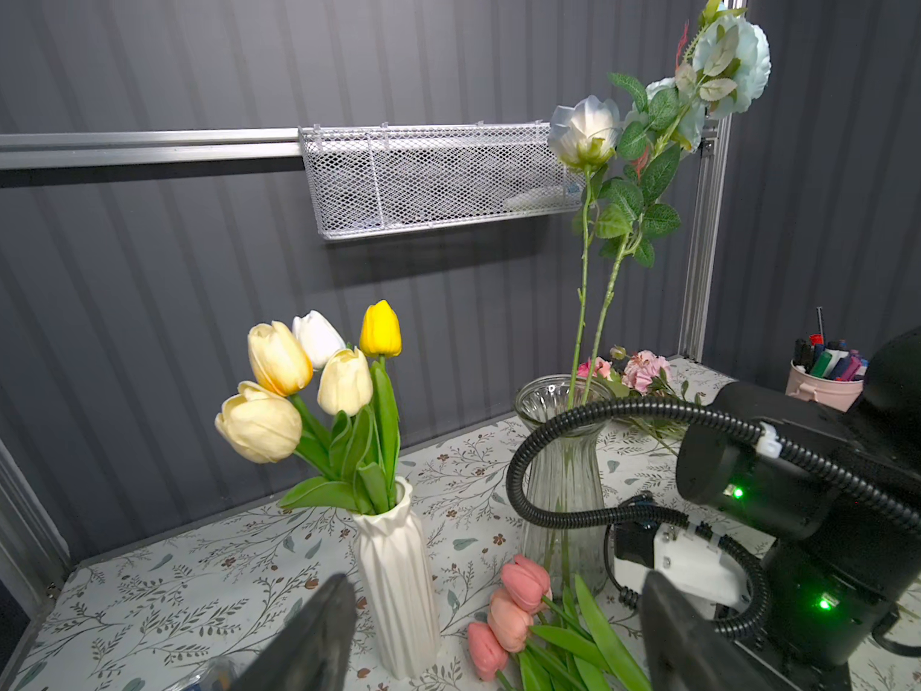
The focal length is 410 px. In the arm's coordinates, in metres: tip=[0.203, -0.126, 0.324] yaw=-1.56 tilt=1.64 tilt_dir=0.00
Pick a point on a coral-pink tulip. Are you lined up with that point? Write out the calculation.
Coral-pink tulip: pixel (490, 657)
Where the gripper would land if lowered straight down: below the picture
Error right in the picture: about -0.027 m
Error up in the picture: about 0.172 m
Picture right, in the arm's axes = (cos(yaw), sin(yaw)) = (cos(-1.56), sin(-1.56)) = (0.011, -1.000)
Picture up, in the arm's axes = (-sin(yaw), cos(yaw)) = (1.000, 0.011)
Move = error right * picture right + error up * picture up = -0.027 * (0.011, -1.000) + 0.172 * (1.000, 0.011) = (0.172, 0.029) m
Goal = tip + move = (0.203, -0.126) + (0.172, 0.029) = (0.375, -0.097) m
Length of the move = sqrt(0.172^2 + 0.029^2) = 0.174 m
Lined up (within 0.02 m)? 0.174 >= 0.02, so no
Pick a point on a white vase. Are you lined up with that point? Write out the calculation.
White vase: pixel (390, 534)
Where the gripper would land if lowered straight down: below the picture
Error right in the picture: about -0.097 m
Error up in the picture: about 0.185 m
Picture right, in the arm's axes = (cos(yaw), sin(yaw)) = (cos(-1.56), sin(-1.56)) = (0.011, -1.000)
Picture up, in the arm's axes = (-sin(yaw), cos(yaw)) = (1.000, 0.011)
Move = error right * picture right + error up * picture up = -0.097 * (0.011, -1.000) + 0.185 * (1.000, 0.011) = (0.184, 0.099) m
Goal = tip + move = (0.203, -0.126) + (0.184, 0.099) = (0.387, -0.027) m
Length of the move = sqrt(0.184^2 + 0.099^2) = 0.209 m
Lined up (within 0.02 m)? 0.209 >= 0.02, so no
